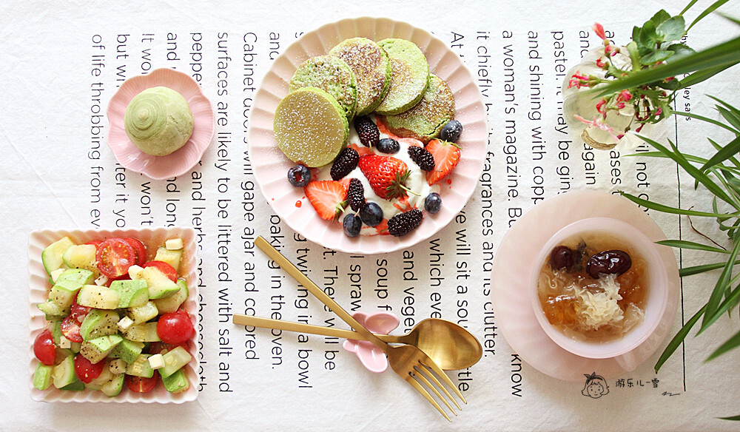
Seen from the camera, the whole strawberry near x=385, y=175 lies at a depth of 55.3 cm.
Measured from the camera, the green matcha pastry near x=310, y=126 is 55.7 cm away.
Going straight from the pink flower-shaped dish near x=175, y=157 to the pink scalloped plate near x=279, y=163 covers 9.1 cm.
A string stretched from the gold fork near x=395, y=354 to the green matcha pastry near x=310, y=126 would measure 20.0 cm.
